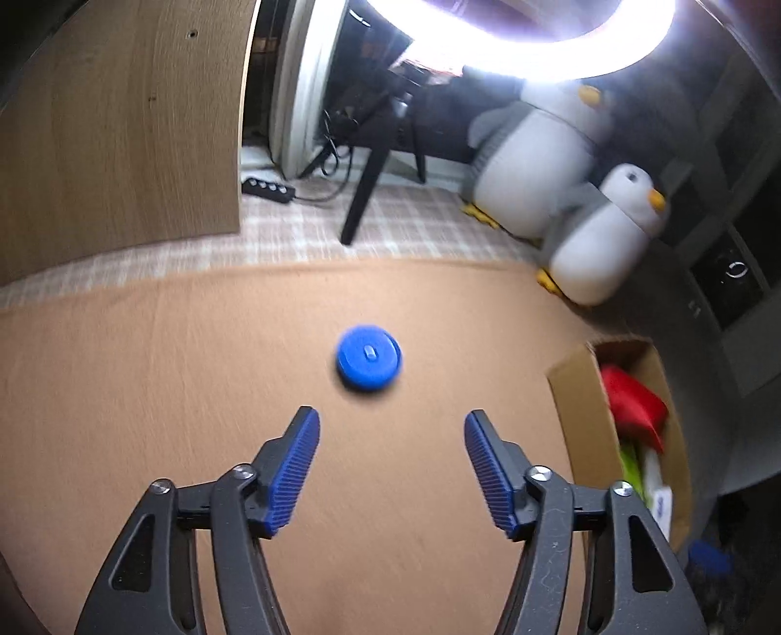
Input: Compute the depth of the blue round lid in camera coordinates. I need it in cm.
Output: around 22.5 centimeters
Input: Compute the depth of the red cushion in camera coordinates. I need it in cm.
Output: around 21.0 centimeters
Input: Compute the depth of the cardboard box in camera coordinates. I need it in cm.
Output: around 24.1 centimeters
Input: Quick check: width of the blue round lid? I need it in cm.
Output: around 4.9 centimeters
